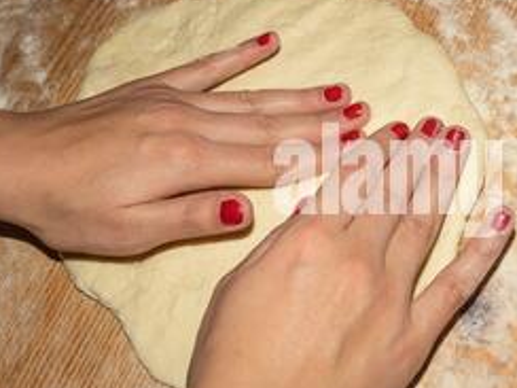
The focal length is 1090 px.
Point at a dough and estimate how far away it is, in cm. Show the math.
Location: (299, 62)
Edges: (109, 308), (380, 3)
Apparent size = √((380 - 109)² + (308 - 3)²) = 408 px
Physical size ≈ 25.0 cm
Distance from the camera = focal length · physical size / apparent size = 1090 · 25.0 / 408 = 66.8 cm
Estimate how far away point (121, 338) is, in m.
0.649
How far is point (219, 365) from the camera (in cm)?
54.8
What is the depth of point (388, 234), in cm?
58.5
